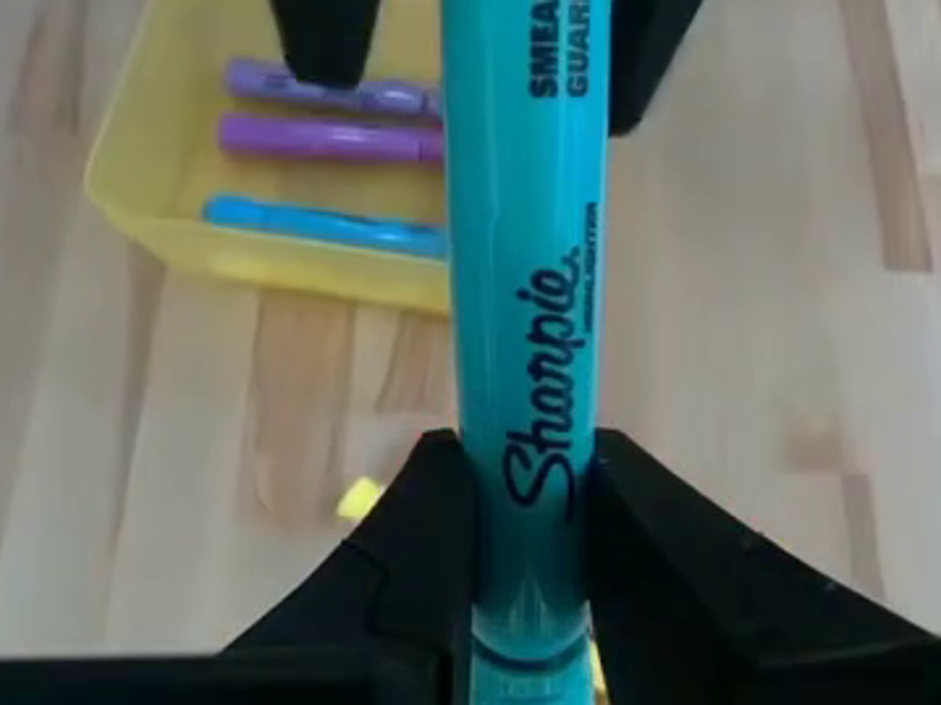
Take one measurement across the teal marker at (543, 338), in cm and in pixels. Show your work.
Actual size ≈ 1.5 cm
Edges: (457, 338), (596, 338)
Size in the image = 596 - 457 = 139 px
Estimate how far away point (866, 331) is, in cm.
37.9
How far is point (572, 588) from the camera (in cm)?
9.8
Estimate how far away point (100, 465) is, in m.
0.348
